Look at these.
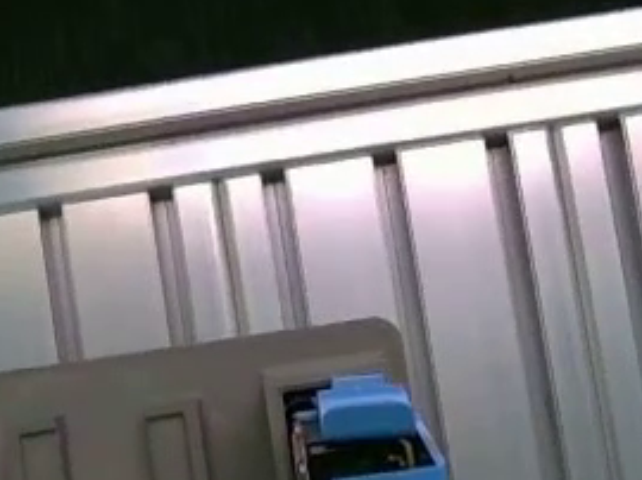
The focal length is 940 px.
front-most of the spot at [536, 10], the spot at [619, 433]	the spot at [619, 433]
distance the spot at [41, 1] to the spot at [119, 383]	962 millimetres
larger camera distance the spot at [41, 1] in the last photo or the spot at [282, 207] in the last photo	the spot at [41, 1] in the last photo
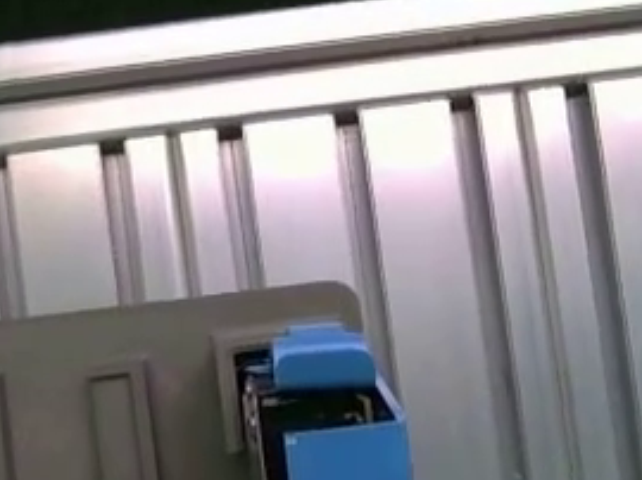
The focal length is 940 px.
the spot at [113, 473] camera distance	288 millimetres
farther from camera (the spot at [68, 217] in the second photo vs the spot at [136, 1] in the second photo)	the spot at [136, 1] in the second photo
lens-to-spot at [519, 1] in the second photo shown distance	328 millimetres
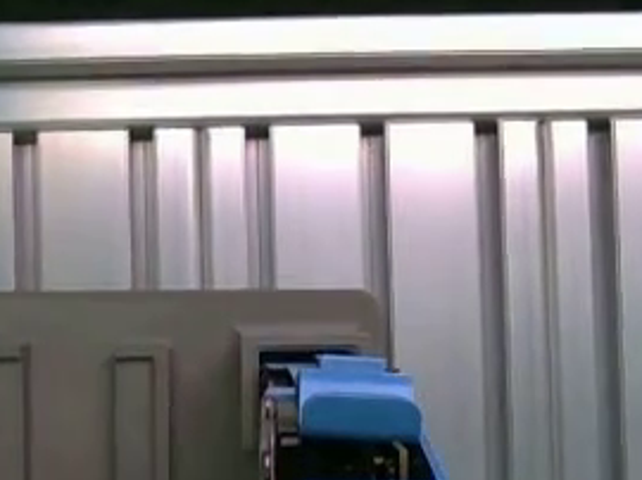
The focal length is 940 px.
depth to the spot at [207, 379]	308 millimetres
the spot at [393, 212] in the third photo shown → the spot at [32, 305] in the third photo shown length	126 millimetres
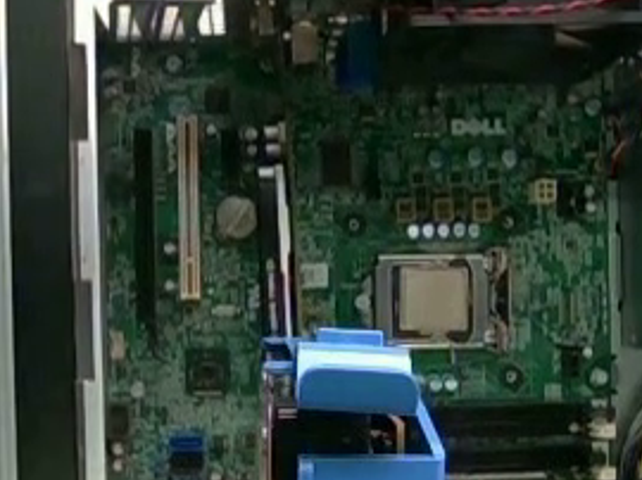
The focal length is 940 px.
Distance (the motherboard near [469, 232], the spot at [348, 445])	328 millimetres
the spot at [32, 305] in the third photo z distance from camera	306 millimetres
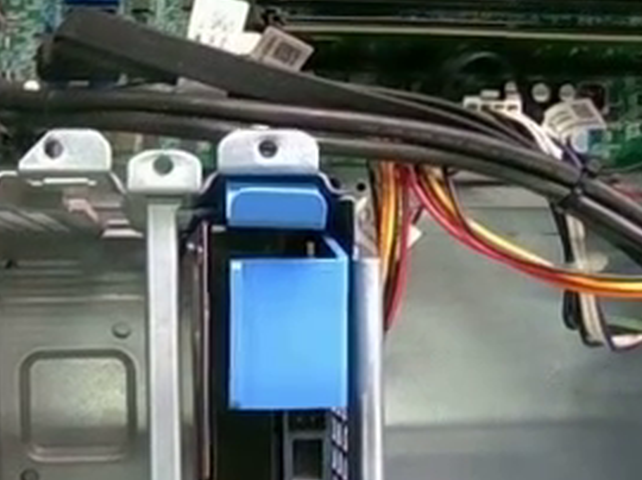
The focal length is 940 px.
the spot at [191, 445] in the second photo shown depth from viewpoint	296 millimetres
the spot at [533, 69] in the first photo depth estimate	341 millimetres
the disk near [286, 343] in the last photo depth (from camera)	162 millimetres
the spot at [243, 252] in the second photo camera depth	314 millimetres
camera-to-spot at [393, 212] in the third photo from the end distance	327 millimetres
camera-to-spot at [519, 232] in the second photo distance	321 millimetres
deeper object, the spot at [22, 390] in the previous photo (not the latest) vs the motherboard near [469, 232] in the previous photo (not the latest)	the motherboard near [469, 232] in the previous photo (not the latest)
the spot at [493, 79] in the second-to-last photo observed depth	406 millimetres
